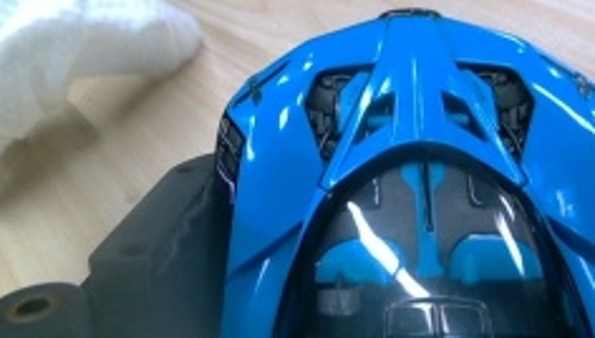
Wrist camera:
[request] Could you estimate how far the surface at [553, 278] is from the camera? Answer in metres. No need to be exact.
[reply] 0.07
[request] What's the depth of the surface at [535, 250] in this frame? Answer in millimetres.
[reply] 68
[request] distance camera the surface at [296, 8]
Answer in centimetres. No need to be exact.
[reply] 22
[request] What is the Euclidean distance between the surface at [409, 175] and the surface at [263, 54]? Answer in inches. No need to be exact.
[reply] 6
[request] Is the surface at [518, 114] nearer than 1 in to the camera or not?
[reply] No.
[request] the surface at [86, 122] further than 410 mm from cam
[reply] No.
